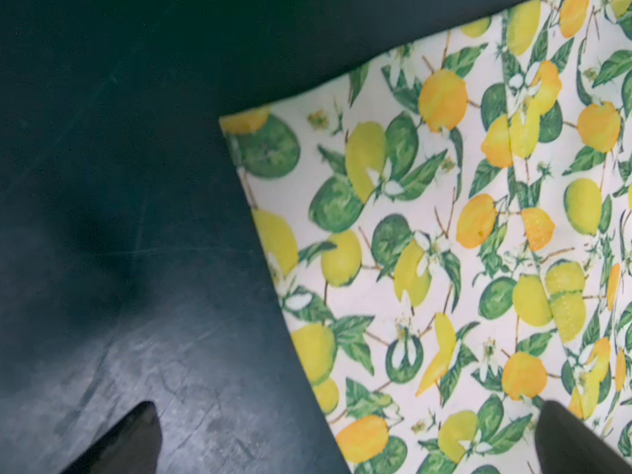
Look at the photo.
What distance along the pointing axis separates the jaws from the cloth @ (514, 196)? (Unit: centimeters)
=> 10
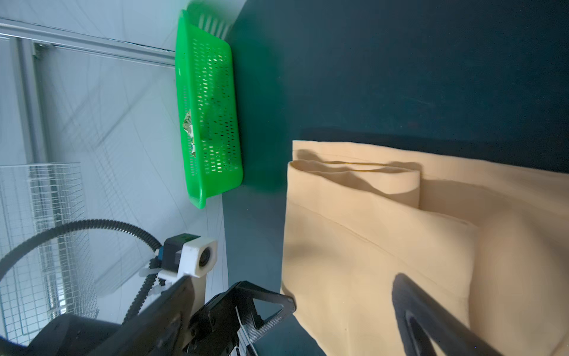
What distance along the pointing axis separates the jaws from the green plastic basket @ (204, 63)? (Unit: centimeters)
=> 38
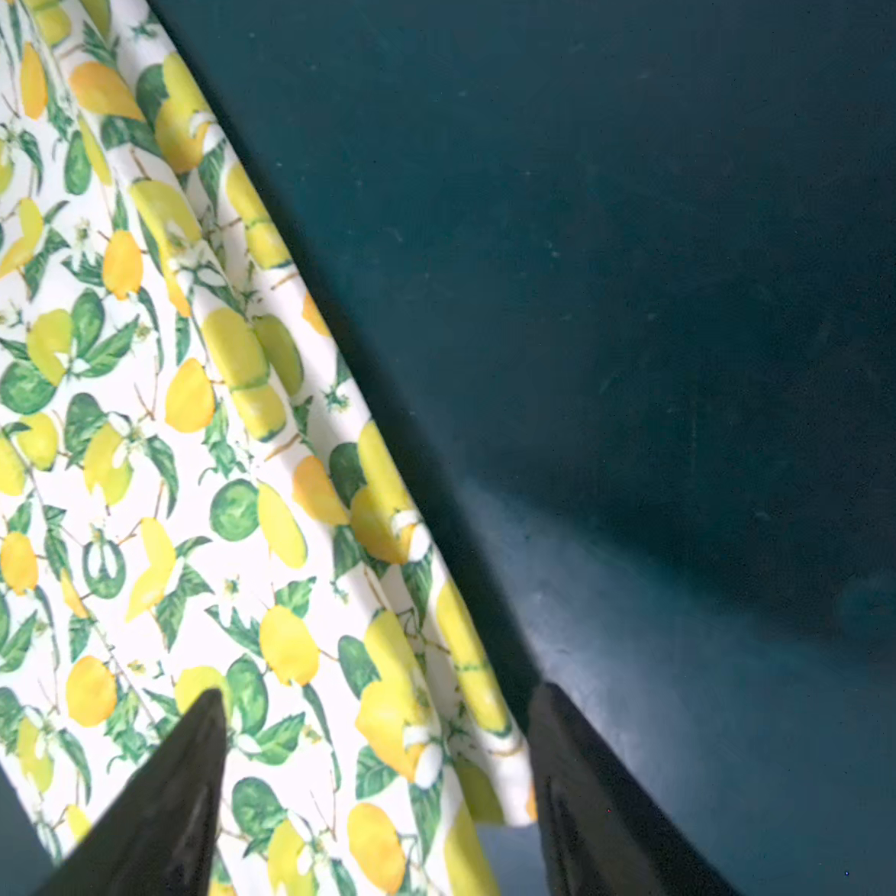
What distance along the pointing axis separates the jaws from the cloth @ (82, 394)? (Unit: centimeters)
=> 10
